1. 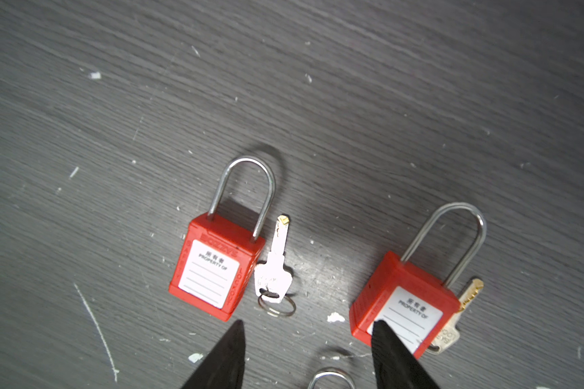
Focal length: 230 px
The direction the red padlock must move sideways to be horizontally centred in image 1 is left.
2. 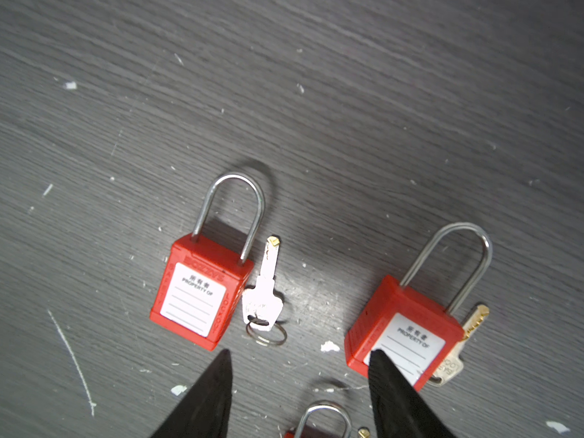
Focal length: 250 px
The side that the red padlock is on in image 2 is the right.
